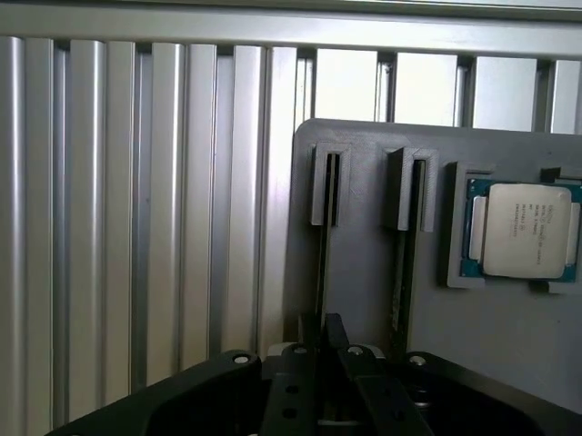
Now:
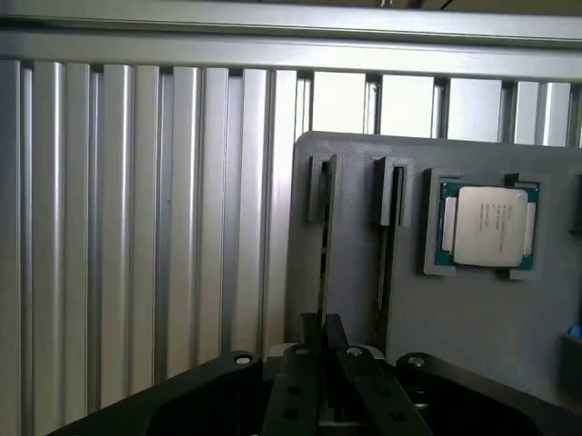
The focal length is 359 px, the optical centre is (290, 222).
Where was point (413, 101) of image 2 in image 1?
[433, 83]
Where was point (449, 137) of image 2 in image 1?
[476, 125]
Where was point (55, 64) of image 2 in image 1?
[13, 39]
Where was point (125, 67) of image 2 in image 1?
[96, 43]
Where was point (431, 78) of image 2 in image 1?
[454, 56]
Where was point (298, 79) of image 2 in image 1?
[298, 57]
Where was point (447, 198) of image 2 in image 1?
[476, 197]
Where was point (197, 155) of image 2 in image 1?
[181, 147]
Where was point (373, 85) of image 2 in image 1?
[385, 66]
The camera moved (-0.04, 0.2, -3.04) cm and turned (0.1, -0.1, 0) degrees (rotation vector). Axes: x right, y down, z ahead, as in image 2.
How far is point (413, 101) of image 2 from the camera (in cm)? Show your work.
Same point in image 1: (433, 83)
Lens distortion: small
Without the rotation = (433, 83) rotated by (-0.1, 0.1, 0) degrees = (434, 84)
Disparity in x = 434 - 413 = 21 px
Pixels from centre = 434 - 290 = 144 px
Depth = (focal length * move right - pixels from centre * move ahead) / disparity = (359 * (-0.04) - 144 * (-3.04)) / 21 = (-14.36 - (-437.76)) / 21 = 423.4 / 21 = 20.2 cm
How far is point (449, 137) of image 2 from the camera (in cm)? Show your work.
Same point in image 1: (476, 125)
Lens distortion: small
Without the rotation = (476, 125) rotated by (-0.1, 0.1, 0) degrees = (477, 126)
Disparity in x = 477 - 449 = 28 px
Pixels from centre = 477 - 290 = 187 px
Depth = (focal length * move right - pixels from centre * move ahead) / disparity = (359 * (-0.04) - 187 * (-3.04)) / 28 = (-14.36 - (-568.48)) / 28 = 554.12 / 28 = 19.8 cm
